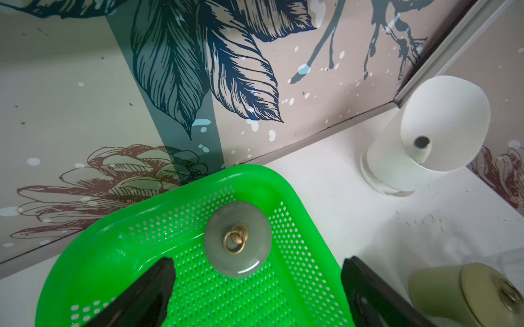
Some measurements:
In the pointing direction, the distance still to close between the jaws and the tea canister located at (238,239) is 8.3 cm.
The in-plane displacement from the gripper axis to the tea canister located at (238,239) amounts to 2.3 cm to the left and 7.8 cm down.
